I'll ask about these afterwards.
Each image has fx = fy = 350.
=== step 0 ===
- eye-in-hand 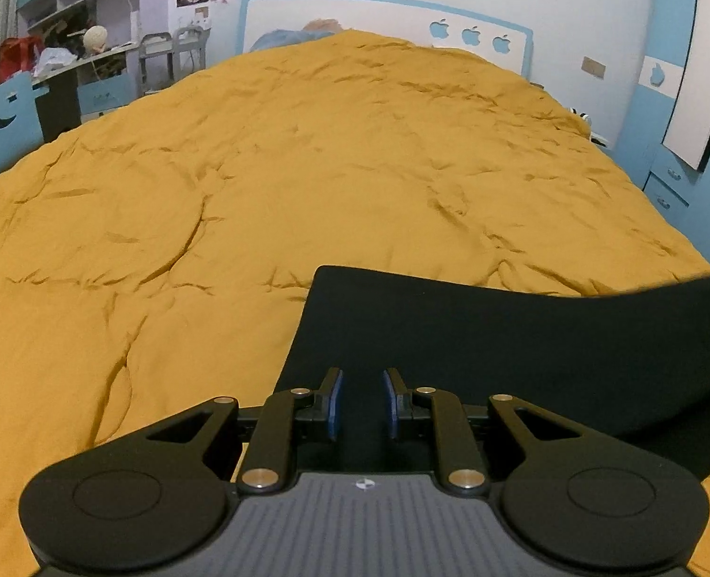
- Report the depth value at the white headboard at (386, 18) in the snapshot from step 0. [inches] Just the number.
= 57.9
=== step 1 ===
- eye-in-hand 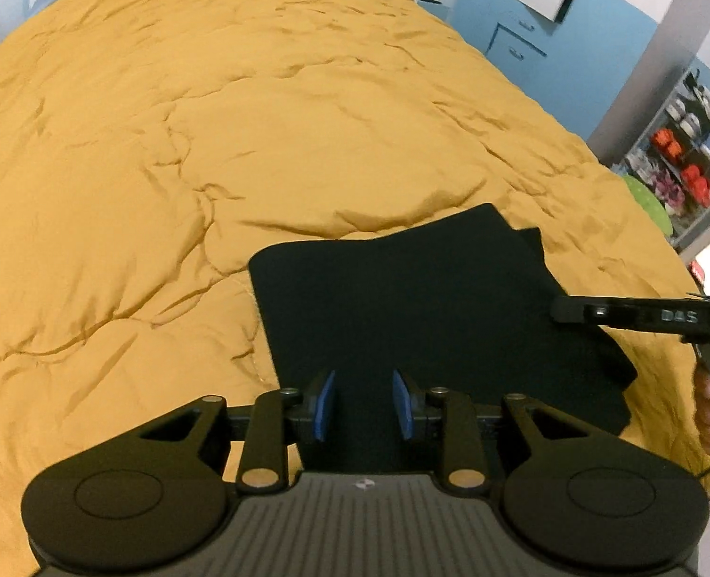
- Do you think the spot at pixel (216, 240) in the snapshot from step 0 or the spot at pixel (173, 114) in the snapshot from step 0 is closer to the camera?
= spot at pixel (216, 240) in the snapshot from step 0
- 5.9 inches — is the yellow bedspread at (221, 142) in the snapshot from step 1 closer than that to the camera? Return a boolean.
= False
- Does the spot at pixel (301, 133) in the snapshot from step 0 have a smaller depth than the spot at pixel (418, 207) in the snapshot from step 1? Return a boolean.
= False
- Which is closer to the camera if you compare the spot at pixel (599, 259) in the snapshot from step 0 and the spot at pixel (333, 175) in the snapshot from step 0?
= spot at pixel (599, 259) in the snapshot from step 0
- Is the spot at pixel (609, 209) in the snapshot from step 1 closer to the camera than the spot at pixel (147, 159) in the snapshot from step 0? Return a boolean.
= True
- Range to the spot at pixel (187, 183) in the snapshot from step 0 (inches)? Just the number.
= 18.1
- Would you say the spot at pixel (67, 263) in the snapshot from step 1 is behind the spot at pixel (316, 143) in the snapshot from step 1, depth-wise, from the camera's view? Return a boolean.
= False
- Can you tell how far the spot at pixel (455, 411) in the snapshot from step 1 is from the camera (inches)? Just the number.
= 3.6
